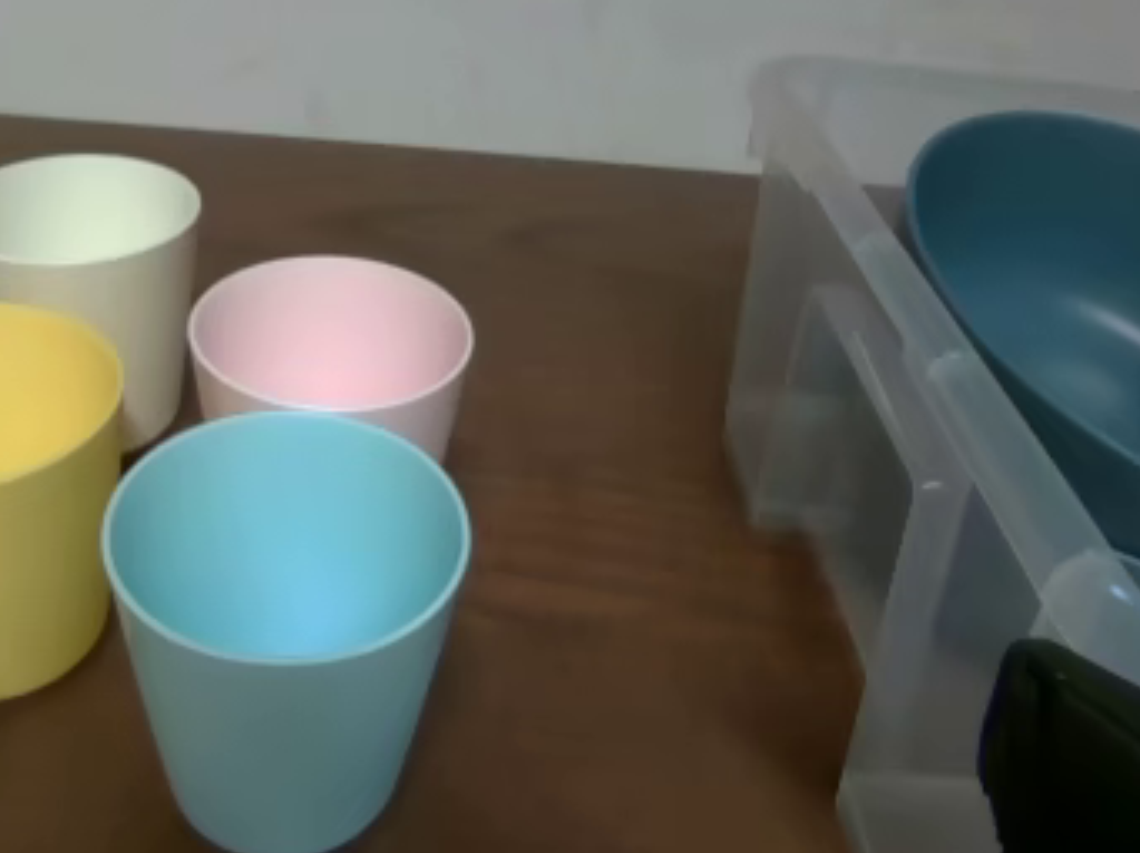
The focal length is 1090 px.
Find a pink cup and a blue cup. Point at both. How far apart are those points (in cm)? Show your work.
Pink cup: pixel (322, 332), depth ≈ 36.9 cm
Blue cup: pixel (285, 523), depth ≈ 27.9 cm
Difference in the image plane ≈ 4.8 cm
Depth difference = 36.9 − 27.9 = 9.0 cm
Straight-line distance = √(difference in the image plane² + depth difference²) = √(4.8² + 9.0²) = 10.2 cm
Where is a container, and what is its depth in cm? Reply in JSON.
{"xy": [910, 513], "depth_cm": 23.4}
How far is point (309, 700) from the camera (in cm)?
21.5
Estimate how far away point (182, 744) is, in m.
0.234
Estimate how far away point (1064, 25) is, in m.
0.558
